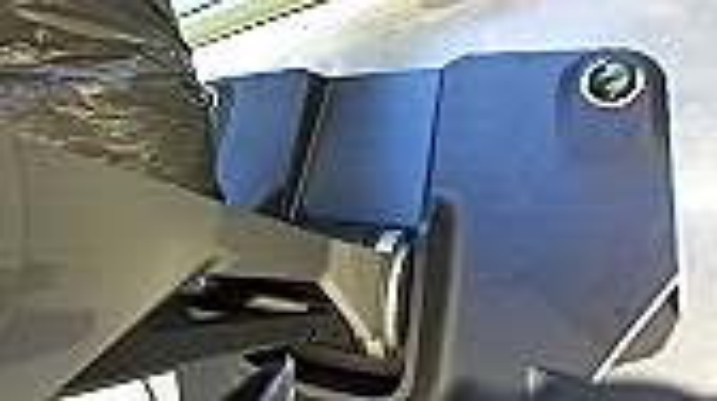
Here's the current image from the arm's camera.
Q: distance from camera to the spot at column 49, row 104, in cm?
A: Around 23.7cm.
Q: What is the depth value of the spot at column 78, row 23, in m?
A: Close to 0.239m.
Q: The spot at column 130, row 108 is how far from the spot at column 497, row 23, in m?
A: Around 0.684m.
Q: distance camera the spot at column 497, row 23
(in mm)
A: Around 728mm.
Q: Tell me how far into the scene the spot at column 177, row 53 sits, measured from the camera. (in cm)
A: Approximately 28.4cm.
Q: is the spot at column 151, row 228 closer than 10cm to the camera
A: No
